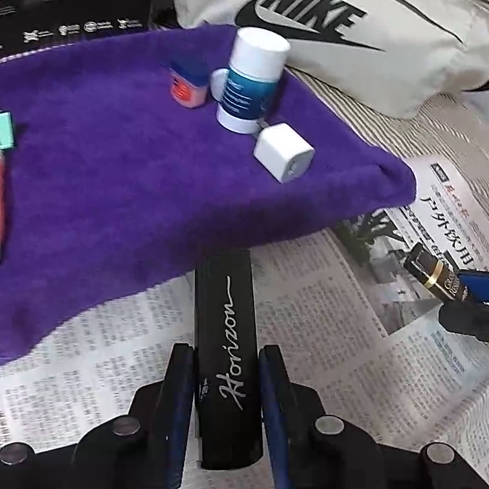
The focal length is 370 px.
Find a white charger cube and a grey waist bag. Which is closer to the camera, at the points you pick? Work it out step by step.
White charger cube: pixel (283, 152), depth ≈ 22.5 cm
Grey waist bag: pixel (351, 20), depth ≈ 27.2 cm
Depths: 22.5 < 27.2
Closer: white charger cube
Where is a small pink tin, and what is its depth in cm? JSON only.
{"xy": [187, 83], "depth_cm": 24.8}
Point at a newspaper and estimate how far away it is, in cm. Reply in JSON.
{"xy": [87, 386], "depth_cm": 15.8}
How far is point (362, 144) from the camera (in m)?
0.233
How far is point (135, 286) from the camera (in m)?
0.179
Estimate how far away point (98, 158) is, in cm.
22.5
